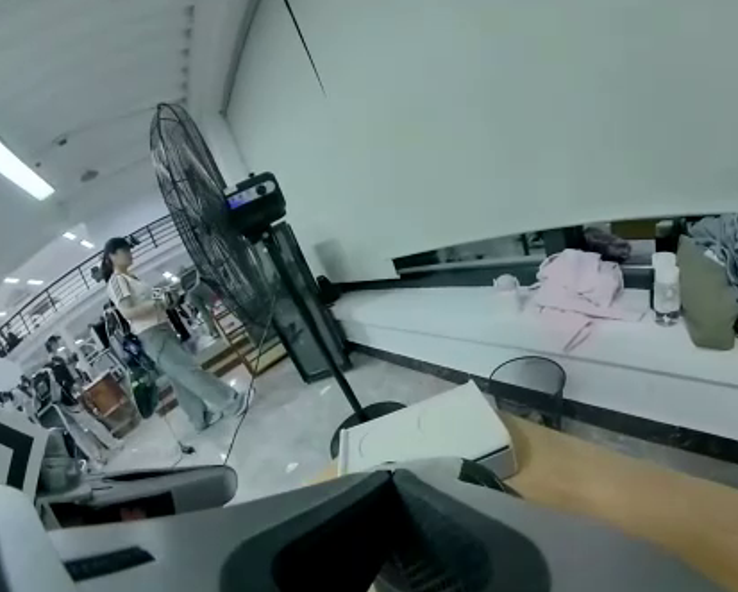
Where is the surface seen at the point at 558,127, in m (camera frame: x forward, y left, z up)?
(0.588, -0.480, 0.473)

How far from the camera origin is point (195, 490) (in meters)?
0.109

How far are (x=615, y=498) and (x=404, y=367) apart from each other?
1312 millimetres

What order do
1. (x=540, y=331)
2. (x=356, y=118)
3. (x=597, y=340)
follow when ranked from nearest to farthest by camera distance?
(x=597, y=340)
(x=540, y=331)
(x=356, y=118)

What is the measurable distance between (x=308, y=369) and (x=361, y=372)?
36.5 cm

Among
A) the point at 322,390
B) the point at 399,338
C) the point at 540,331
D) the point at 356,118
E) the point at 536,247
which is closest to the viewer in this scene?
the point at 540,331

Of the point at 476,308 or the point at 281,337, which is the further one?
the point at 281,337

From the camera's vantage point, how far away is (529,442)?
315mm

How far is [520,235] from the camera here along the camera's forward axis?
0.820 meters

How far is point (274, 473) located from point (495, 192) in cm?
149.2

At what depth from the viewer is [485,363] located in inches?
37.40

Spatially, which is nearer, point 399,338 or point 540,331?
point 540,331

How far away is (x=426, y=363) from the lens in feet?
4.208

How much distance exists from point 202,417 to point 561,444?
2277 millimetres

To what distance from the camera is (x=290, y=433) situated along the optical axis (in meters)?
1.328

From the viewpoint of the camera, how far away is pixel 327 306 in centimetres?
191.9

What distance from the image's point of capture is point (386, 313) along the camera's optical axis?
4.495 feet

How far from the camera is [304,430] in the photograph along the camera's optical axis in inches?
51.55

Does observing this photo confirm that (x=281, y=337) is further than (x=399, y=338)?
Yes

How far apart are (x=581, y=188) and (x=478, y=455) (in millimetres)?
744

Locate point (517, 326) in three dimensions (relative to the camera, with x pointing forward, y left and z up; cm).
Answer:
(76.7, -46.2, -8.2)

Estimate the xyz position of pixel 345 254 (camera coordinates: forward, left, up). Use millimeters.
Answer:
(1742, 147, 262)

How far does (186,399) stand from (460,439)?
2159 mm
